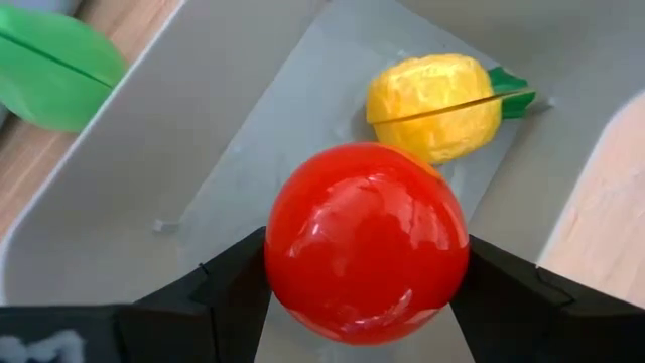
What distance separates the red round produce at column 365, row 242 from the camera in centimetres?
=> around 7.5 cm
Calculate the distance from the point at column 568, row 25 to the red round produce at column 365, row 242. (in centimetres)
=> around 13.8 cm
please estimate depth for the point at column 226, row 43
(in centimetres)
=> around 12.1 cm
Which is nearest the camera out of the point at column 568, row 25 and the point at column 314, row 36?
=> the point at column 568, row 25
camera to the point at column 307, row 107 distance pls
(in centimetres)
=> around 16.8 cm
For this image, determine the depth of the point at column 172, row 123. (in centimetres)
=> around 11.8 cm
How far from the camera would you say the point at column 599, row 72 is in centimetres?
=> around 13.0 cm
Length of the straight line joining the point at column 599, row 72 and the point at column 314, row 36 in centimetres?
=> around 12.6 cm
